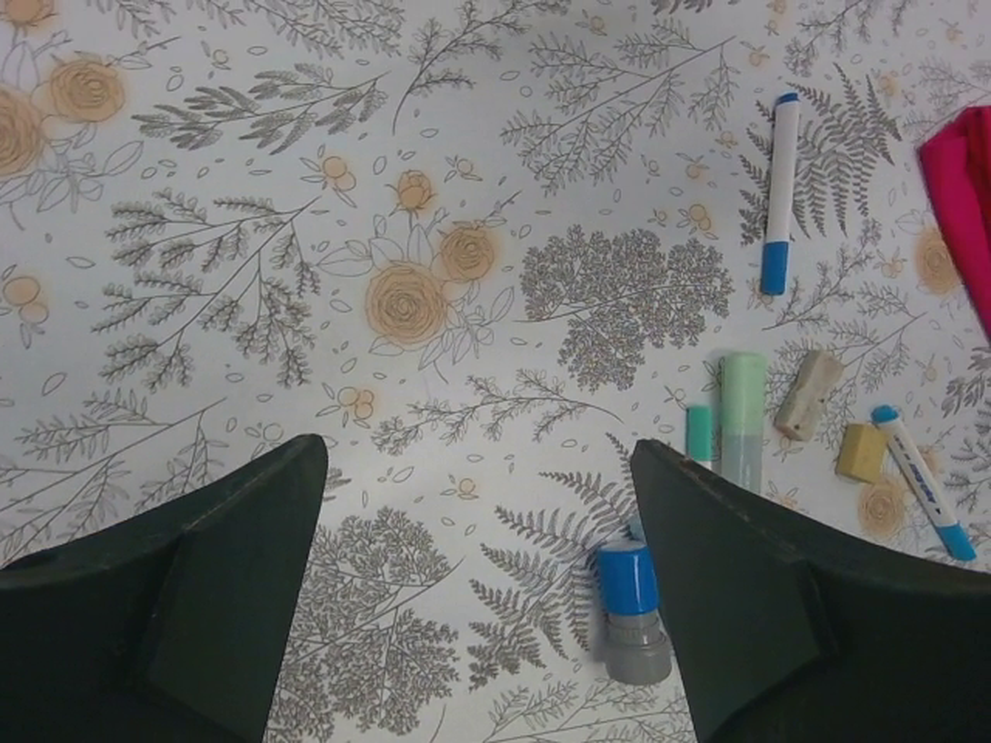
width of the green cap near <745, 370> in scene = 0.023 m
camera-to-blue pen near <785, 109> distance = 0.360 m
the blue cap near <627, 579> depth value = 0.296 m
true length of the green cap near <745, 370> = 0.044 m
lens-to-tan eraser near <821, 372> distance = 0.356 m
